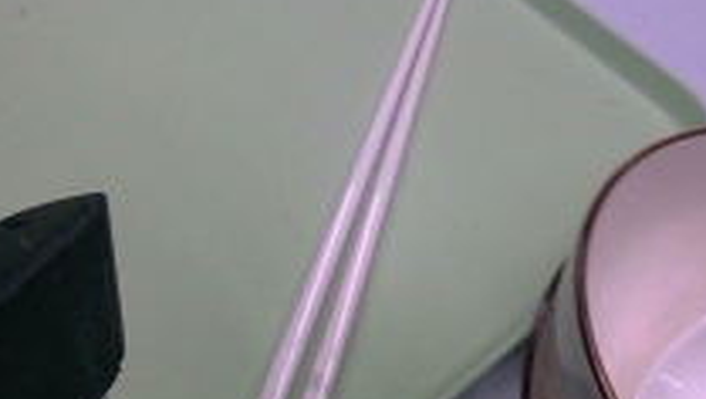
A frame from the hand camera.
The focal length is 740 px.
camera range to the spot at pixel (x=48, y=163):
0.24 meters
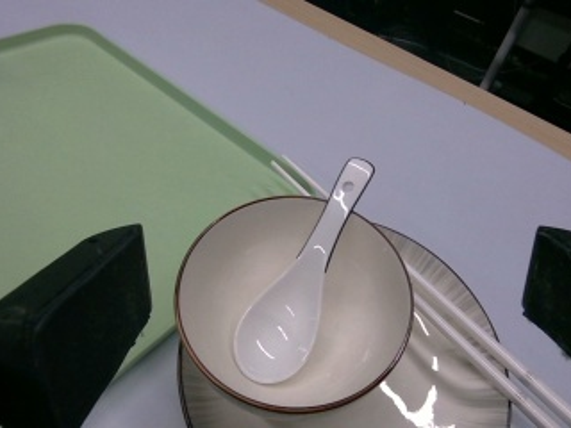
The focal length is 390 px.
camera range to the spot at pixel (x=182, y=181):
0.32 meters
